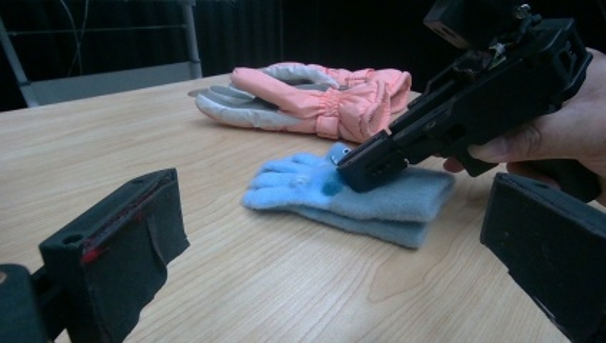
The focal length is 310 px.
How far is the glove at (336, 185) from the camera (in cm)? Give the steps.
True size ≈ 13.1 cm
Edges: (262, 167), (437, 210)
Size in pixels = √((437 − 262)² + (210 − 167)²) = 180 px
Depth = focal length × true size ÷ size in pixels = 310 × 13.1 ÷ 180 = 22.6 cm
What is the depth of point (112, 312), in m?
0.062
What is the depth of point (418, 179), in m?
0.199
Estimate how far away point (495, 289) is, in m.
0.163
